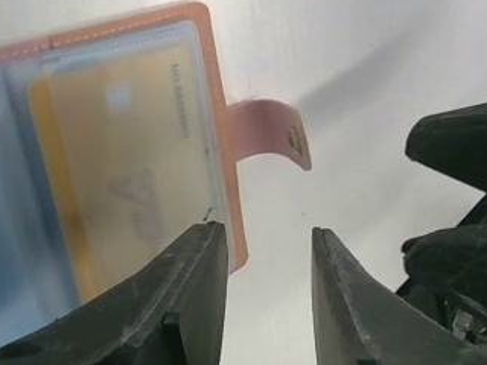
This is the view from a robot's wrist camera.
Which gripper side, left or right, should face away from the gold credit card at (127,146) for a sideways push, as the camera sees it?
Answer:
right
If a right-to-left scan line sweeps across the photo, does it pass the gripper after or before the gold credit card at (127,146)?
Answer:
before
